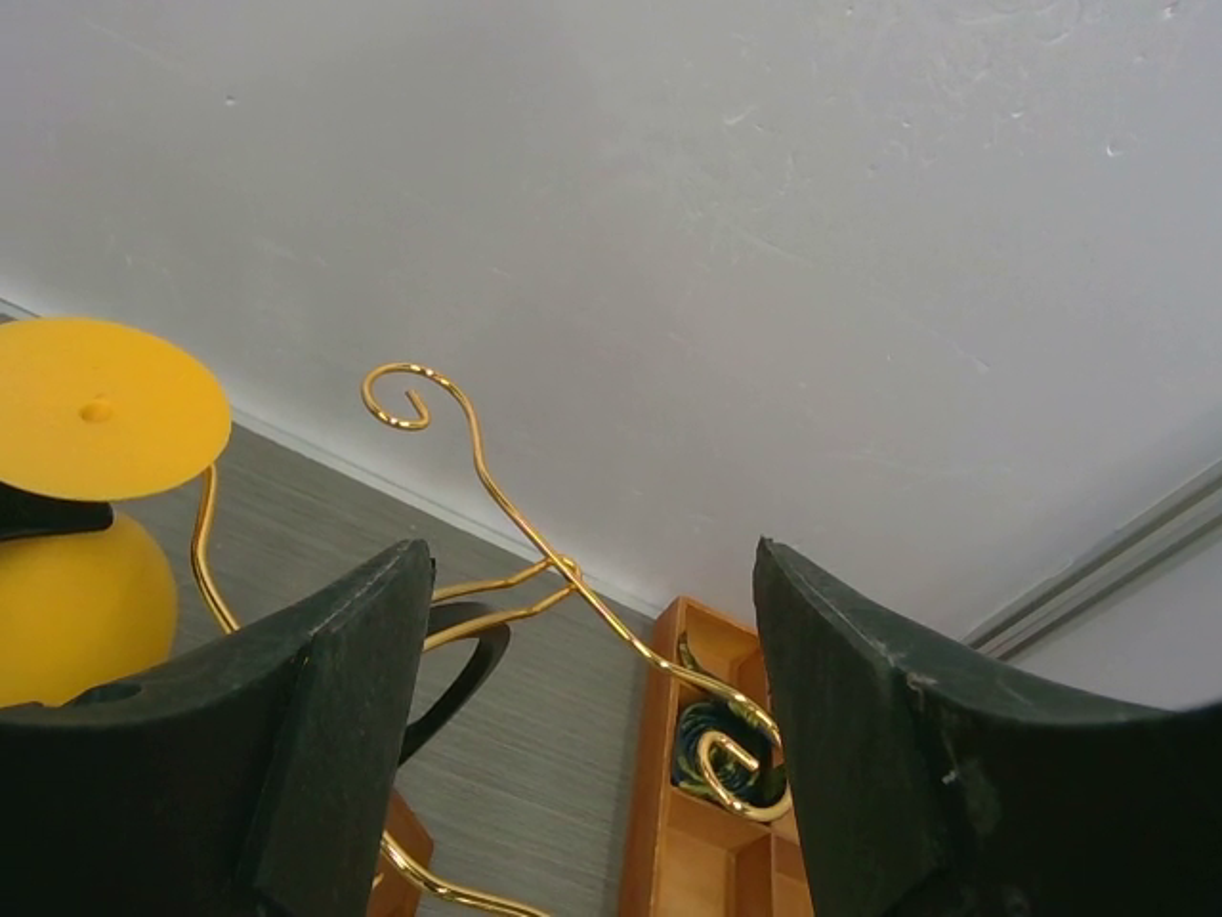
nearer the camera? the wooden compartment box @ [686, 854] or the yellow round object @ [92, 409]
the yellow round object
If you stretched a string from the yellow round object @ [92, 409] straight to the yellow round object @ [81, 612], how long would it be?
7.9 cm
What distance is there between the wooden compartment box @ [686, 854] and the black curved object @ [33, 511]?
45.2 cm
